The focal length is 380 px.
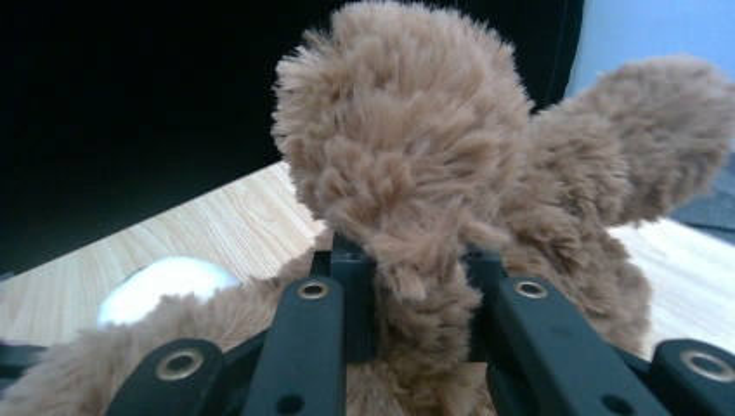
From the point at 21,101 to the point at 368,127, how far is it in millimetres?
788

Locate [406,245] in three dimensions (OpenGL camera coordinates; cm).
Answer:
(0.8, -0.8, -7.9)

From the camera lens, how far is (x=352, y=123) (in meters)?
0.08

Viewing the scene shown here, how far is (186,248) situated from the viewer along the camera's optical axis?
0.37 m

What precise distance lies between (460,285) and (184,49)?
0.79 metres

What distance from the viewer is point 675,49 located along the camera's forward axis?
49.71 inches

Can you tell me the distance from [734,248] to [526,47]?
3.765 feet

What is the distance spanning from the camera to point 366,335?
8.4 centimetres

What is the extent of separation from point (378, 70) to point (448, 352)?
0.06 metres

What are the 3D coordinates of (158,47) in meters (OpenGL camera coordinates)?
(-0.380, 0.292, -0.683)

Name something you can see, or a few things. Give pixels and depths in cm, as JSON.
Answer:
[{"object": "bear", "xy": [408, 148], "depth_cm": 8.3}]

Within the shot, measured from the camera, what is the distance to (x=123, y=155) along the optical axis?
0.73 m

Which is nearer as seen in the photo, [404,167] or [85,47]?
[404,167]

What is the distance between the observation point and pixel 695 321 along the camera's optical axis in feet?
0.81

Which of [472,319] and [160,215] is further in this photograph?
[160,215]

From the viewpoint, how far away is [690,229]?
12.19 inches

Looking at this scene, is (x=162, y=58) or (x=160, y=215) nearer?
(x=160, y=215)

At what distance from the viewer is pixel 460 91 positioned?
0.08 metres
